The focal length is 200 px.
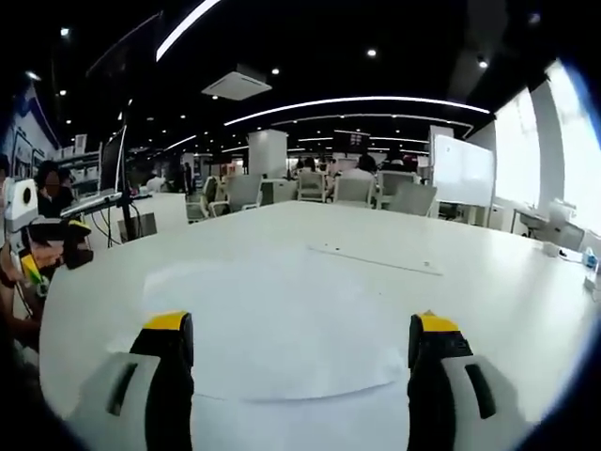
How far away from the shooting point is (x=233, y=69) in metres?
2.094

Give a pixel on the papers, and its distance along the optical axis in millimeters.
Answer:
(282, 310), 233 millimeters

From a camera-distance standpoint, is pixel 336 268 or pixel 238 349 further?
pixel 336 268

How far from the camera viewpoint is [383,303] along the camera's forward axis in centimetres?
24.1

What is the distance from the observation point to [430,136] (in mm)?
4138

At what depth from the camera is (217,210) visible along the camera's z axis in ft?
7.676

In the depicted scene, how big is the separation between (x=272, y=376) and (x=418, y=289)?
0.820ft

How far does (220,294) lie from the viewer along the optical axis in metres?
0.257

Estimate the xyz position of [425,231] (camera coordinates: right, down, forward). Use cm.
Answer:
(42.0, 1.1, 57.1)

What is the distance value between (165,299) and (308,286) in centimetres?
22.0

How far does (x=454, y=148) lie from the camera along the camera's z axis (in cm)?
126.9

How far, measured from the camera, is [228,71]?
2134 mm

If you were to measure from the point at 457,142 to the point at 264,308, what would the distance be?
199.3 cm

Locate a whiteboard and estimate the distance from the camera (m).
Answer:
(462, 170), 1.322 m

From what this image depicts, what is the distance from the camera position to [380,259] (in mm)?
381

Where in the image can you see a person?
(47, 188)

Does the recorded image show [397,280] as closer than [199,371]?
No

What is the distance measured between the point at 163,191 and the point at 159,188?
0.103 meters

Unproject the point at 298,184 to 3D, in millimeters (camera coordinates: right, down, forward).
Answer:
(-52, -818, 3637)

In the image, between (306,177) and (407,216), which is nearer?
(407,216)

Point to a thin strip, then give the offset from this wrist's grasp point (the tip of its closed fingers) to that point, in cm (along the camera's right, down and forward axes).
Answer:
(376, 262), offset (13.7, 1.2, 24.0)
